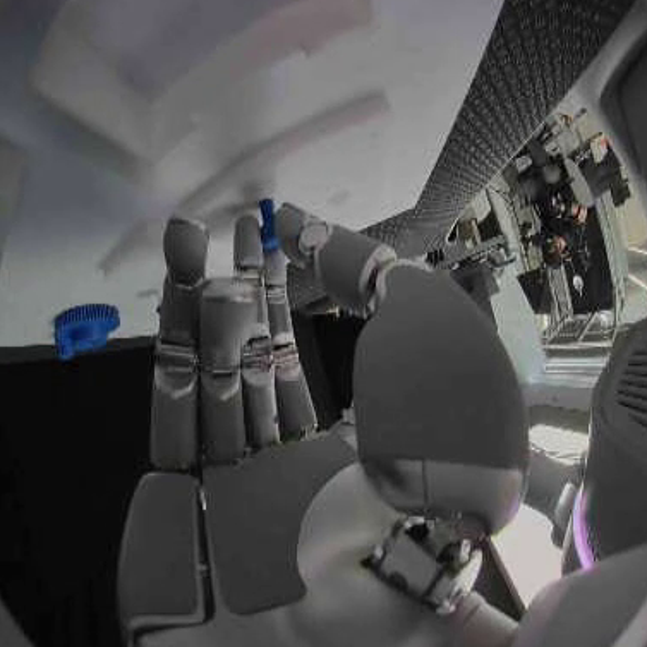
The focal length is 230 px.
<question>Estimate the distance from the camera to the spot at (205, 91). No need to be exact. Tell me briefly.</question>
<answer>The depth is 51 millimetres.</answer>
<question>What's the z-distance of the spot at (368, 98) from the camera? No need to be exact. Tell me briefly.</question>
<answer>The depth is 77 millimetres.</answer>
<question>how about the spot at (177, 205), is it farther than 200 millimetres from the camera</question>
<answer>Nope</answer>
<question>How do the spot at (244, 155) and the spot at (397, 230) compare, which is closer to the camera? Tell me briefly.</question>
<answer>The spot at (244, 155) is nearer.</answer>
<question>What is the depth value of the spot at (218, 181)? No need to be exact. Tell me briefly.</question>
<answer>Approximately 91 millimetres.</answer>
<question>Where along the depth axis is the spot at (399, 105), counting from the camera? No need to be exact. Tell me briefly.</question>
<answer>Roughly 85 millimetres from the viewpoint.</answer>
